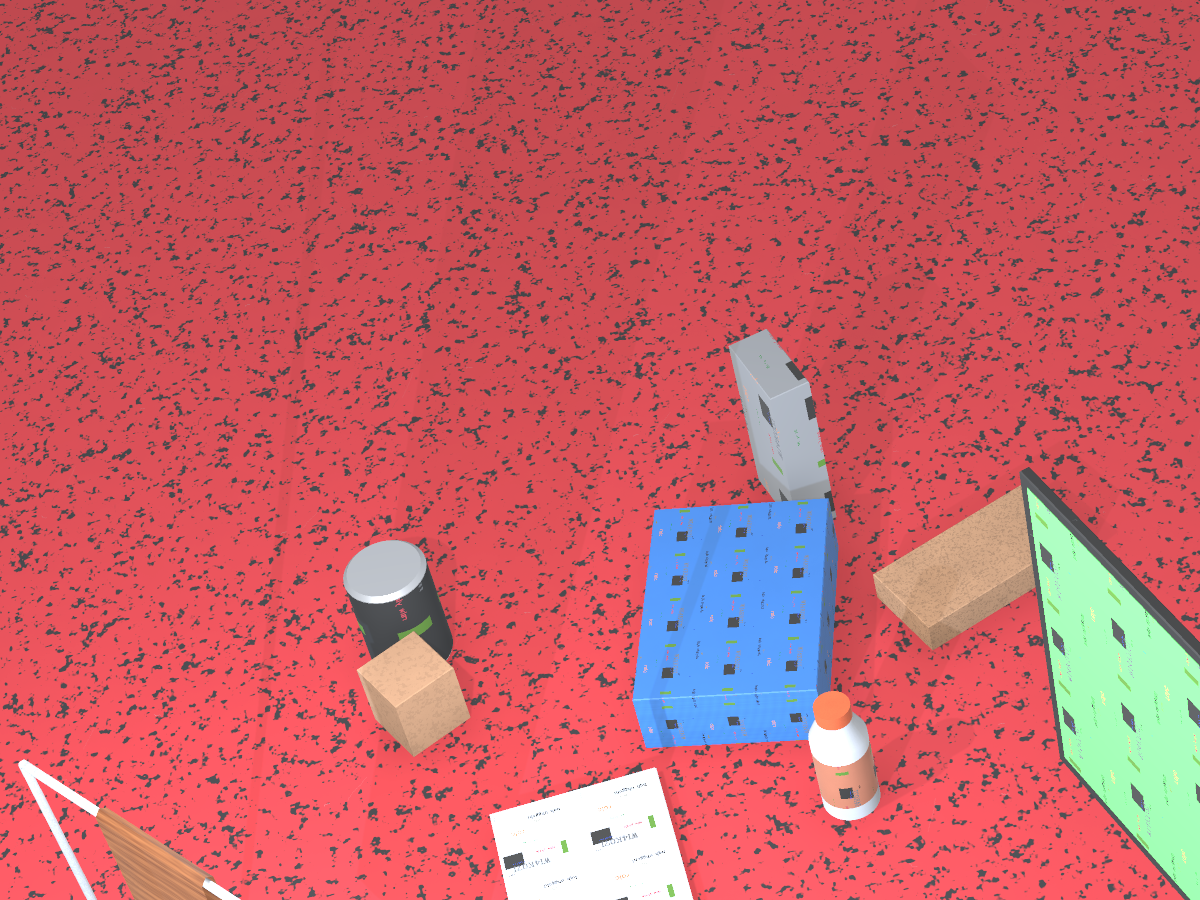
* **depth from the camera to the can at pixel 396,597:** 2.60 m.
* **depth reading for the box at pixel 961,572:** 2.60 m.
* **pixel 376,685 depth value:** 2.59 m.
